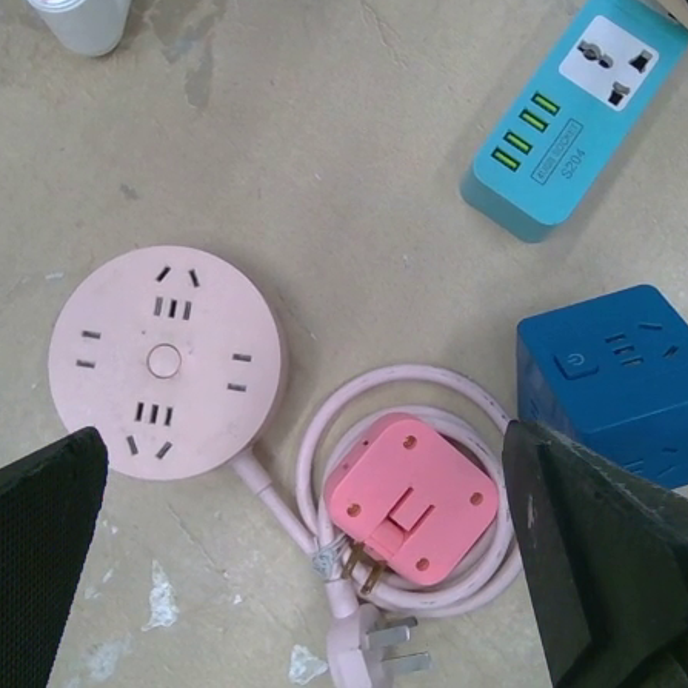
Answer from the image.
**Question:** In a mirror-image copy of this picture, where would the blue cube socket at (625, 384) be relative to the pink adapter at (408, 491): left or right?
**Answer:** left

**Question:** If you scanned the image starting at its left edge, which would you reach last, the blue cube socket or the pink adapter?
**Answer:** the blue cube socket

